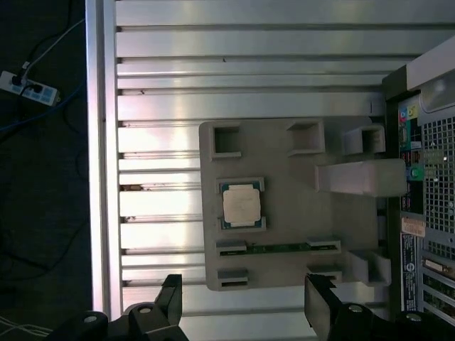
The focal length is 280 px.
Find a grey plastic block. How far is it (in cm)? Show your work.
Location: (372, 177)
Edge pixels: (361, 161), (361, 194)
Apparent size = 194 - 161 = 33 px
Real size ≈ 2.6 cm
Distance = focal length × real size / apparent size = 280 × 2.6 / 33 = 22.1 cm
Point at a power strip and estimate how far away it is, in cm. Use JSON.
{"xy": [47, 96], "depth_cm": 112.1}
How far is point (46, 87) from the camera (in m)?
1.118
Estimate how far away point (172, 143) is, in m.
0.348
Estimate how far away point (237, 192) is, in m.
0.330
